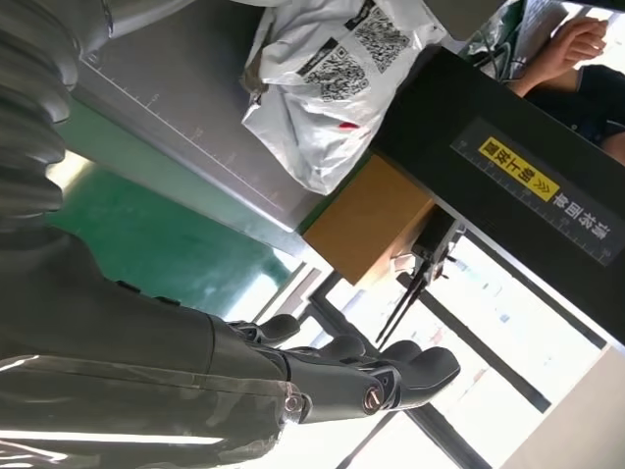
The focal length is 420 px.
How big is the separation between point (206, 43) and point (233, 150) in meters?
0.10

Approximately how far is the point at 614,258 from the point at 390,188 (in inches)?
11.65

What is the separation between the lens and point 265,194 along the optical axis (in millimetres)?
450

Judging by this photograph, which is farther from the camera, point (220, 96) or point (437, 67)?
point (437, 67)

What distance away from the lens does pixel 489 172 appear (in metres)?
0.44

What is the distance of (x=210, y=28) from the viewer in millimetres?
271

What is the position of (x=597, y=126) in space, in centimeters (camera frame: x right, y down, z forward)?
(72.1, -27.5, 101.0)

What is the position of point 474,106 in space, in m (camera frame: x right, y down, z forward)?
(0.182, -0.144, 0.461)

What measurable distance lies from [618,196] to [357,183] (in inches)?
12.82

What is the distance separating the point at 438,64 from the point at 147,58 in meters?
0.35

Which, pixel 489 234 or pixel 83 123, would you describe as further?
pixel 489 234

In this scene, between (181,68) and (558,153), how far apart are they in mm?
370

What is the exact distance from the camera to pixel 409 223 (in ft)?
1.95

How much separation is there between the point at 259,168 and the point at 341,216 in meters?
0.23

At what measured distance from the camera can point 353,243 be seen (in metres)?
0.61

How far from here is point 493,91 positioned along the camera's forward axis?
0.46 metres

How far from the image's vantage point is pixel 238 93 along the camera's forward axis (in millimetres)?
325

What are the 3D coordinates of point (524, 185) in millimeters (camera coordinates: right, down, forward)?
(223, -51, 426)

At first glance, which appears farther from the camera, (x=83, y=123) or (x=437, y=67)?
(x=437, y=67)

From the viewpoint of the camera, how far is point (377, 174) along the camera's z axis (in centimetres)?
60.8

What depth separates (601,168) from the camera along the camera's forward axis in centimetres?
40.4
